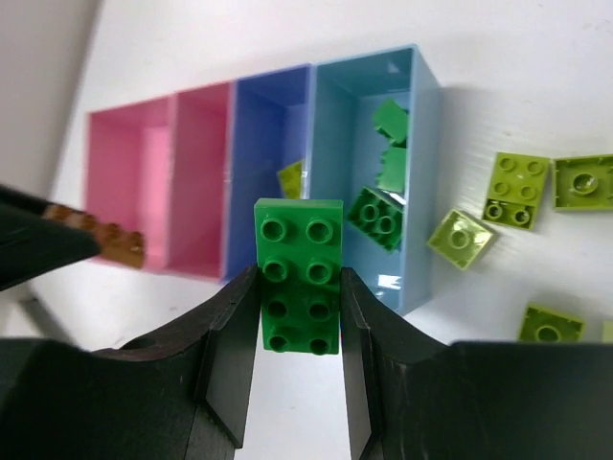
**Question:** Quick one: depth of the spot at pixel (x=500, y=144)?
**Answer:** 0.264 meters

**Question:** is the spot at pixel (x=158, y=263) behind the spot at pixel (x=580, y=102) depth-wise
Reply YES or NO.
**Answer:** YES

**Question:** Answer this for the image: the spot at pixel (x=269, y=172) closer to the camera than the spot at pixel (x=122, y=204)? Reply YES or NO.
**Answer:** YES

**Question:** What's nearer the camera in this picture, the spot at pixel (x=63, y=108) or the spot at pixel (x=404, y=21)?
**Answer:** the spot at pixel (x=404, y=21)

